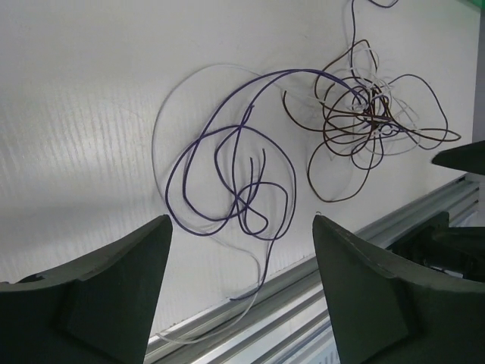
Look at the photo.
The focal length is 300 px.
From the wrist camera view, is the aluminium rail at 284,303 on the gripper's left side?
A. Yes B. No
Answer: B
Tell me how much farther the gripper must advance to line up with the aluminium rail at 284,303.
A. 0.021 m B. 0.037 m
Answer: A
